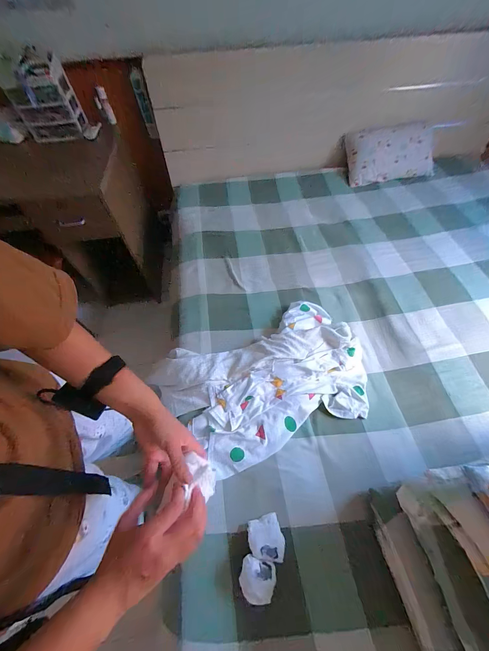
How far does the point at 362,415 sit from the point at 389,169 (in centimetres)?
123.5

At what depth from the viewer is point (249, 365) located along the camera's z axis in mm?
751

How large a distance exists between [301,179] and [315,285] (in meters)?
0.759

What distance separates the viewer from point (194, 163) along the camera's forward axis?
1.303 m

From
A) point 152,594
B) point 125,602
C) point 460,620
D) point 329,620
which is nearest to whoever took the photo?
point 125,602

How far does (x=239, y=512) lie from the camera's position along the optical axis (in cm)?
62.1

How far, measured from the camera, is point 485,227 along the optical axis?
1.139 meters

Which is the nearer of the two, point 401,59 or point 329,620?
point 329,620

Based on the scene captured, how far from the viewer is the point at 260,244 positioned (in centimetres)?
123.6

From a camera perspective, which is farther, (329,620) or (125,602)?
(329,620)

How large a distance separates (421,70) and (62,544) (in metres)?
1.916

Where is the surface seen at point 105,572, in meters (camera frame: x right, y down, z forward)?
(-0.158, 0.280, 0.278)

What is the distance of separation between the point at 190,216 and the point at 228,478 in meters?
1.150

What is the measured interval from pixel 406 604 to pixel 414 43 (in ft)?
5.940

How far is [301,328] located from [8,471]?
742mm

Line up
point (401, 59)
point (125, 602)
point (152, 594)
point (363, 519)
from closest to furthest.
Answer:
point (125, 602)
point (363, 519)
point (152, 594)
point (401, 59)

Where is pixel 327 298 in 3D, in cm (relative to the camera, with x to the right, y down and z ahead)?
(33.4, -11.1, 98.9)

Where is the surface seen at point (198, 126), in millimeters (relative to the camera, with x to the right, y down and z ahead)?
(-194, -837, 1031)

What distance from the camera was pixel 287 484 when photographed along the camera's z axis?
64.9 centimetres

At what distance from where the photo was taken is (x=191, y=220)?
124.4cm

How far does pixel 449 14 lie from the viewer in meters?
0.914

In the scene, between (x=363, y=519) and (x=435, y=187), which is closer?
(x=363, y=519)

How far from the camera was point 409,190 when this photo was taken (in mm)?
1323
